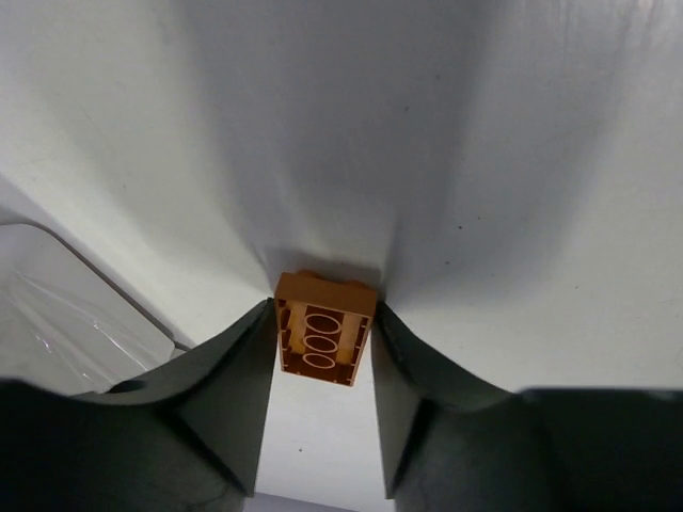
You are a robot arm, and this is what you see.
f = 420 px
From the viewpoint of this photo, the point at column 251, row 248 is 135 mm away.
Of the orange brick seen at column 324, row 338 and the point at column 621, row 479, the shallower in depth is the point at column 621, row 479.
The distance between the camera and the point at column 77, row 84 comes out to 96 mm.
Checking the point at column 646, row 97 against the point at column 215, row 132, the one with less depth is the point at column 646, row 97.
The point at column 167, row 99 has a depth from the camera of 94 mm.
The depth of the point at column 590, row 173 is 88 mm.
